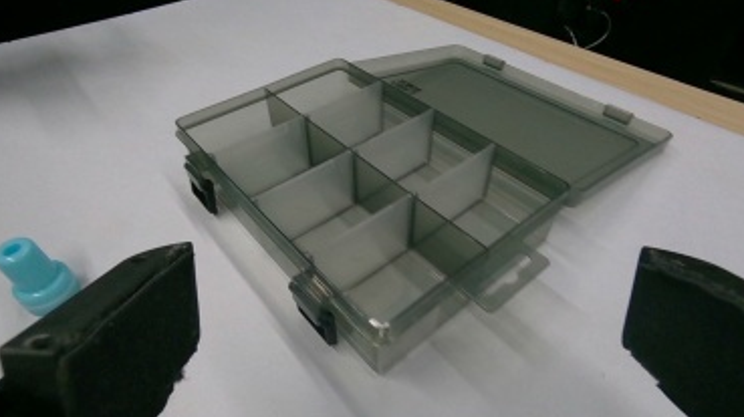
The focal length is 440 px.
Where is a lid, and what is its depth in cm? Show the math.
Position in the image: (579, 137)
Opposite edges: (393, 55), (622, 170)
Apparent size = √((622 − 393)² + (170 − 55)²) = 256 px
Actual size ≈ 19.6 cm
Depth = focal length × actual size ÷ apparent size = 440 × 19.6 ÷ 256 = 33.7 cm
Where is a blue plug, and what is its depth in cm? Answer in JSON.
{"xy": [41, 279], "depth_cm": 21.3}
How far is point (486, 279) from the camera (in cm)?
18.7
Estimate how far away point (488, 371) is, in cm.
19.6
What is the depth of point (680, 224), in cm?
25.5
